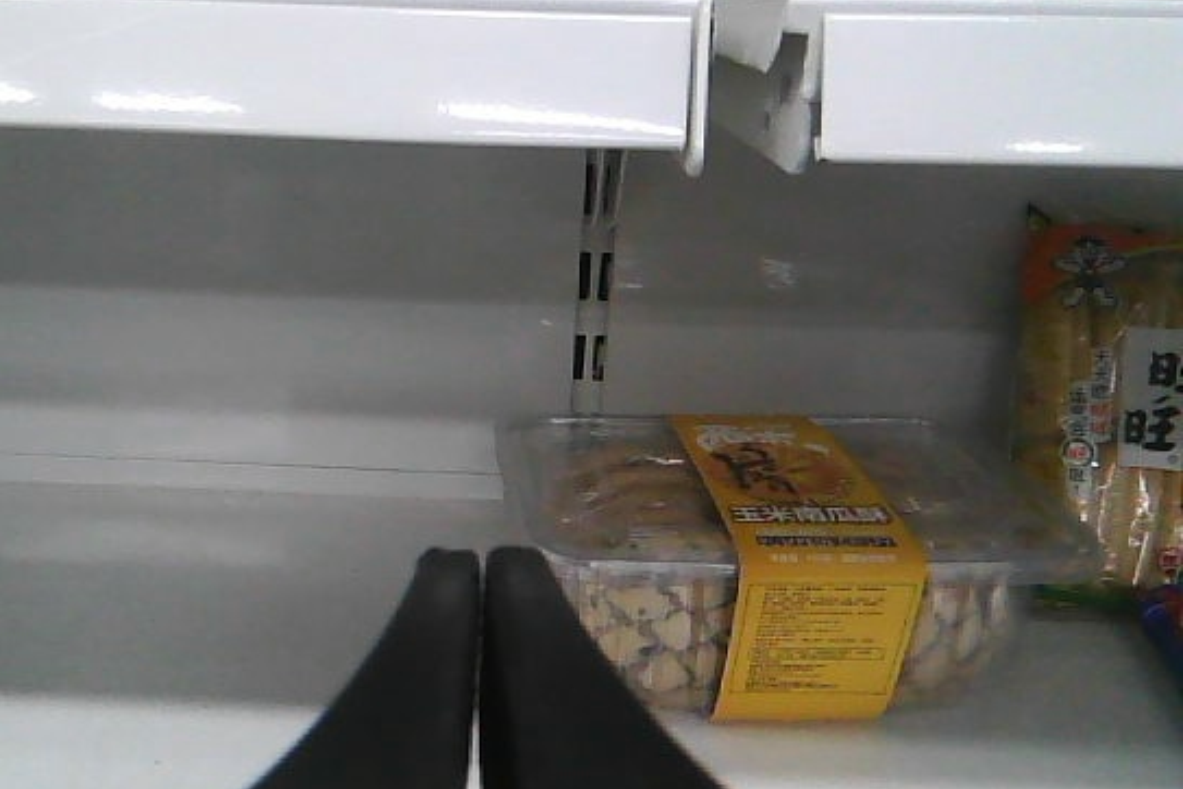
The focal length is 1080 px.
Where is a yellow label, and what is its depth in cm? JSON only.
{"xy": [831, 567], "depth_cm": 41.5}
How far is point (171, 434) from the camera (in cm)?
65.8
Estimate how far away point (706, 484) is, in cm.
46.7
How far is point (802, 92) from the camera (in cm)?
21.9
